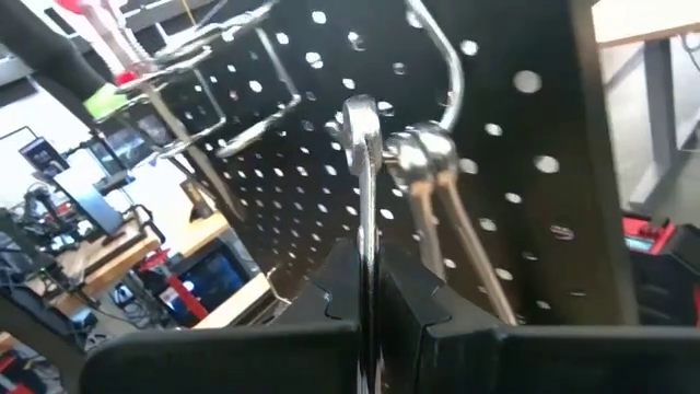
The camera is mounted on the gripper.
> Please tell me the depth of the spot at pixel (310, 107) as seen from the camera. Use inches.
Estimated at 6.4 inches.
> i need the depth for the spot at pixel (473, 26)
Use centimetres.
9.7 centimetres or so.
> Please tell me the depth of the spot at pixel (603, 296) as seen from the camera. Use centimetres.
It's roughly 12.0 centimetres from the lens.
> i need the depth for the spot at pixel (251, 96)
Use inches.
7.3 inches or so.
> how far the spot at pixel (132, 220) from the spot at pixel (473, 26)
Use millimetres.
About 2401 millimetres.
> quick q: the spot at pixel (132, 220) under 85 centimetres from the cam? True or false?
false
